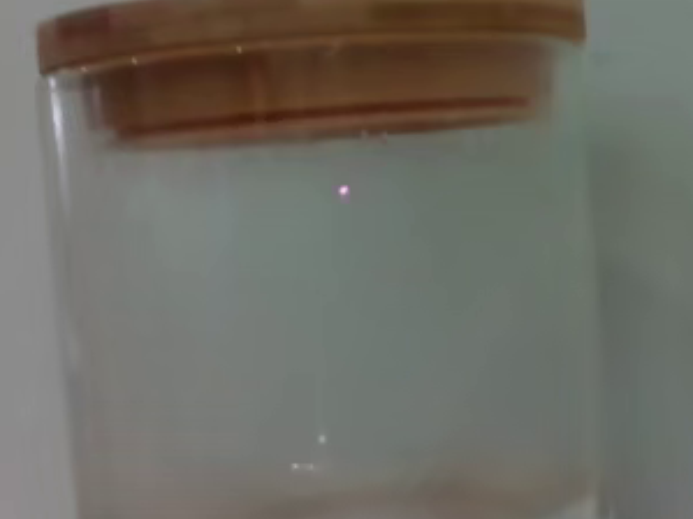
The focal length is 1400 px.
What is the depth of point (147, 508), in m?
0.36
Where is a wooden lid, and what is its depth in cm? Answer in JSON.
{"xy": [249, 59], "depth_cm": 32.9}
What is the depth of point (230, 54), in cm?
32.8
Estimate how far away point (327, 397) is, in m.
0.35
